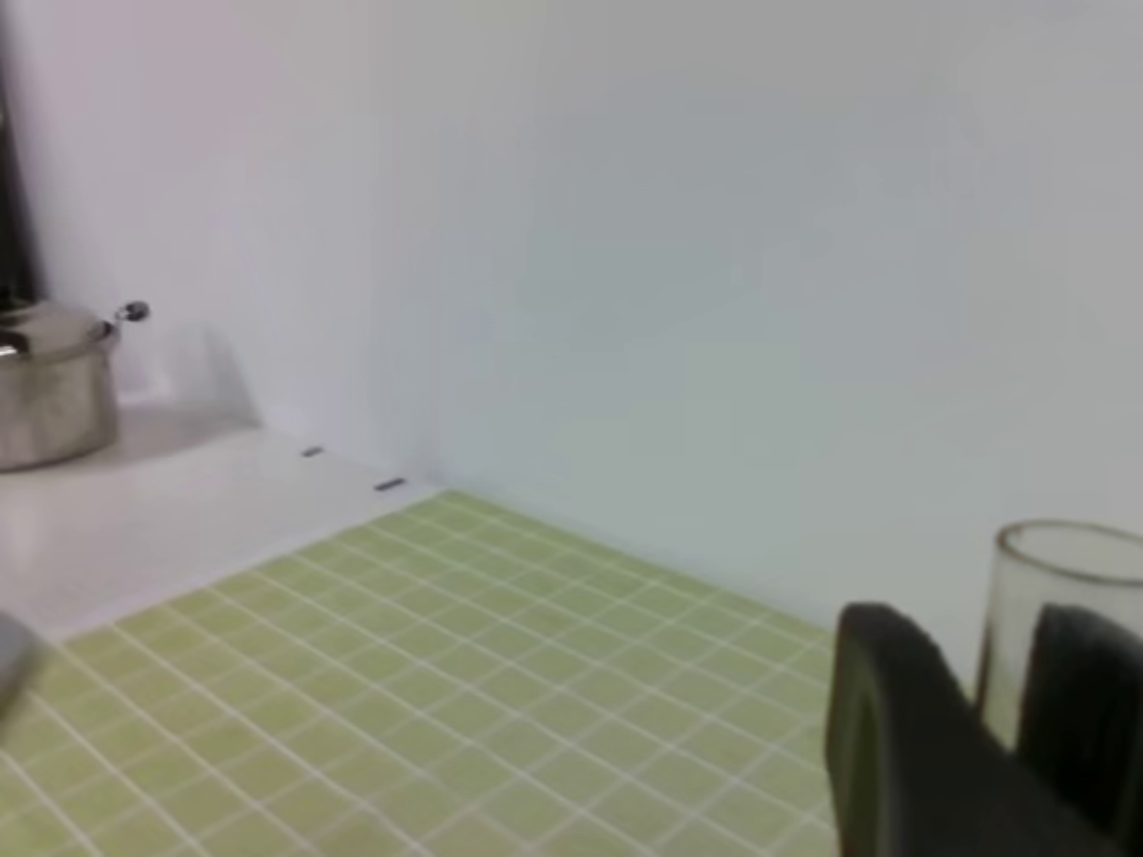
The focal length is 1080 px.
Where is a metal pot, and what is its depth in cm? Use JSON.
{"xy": [58, 391], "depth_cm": 117.5}
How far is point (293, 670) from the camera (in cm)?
75.2
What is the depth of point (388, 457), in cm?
112.2
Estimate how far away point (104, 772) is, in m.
0.65
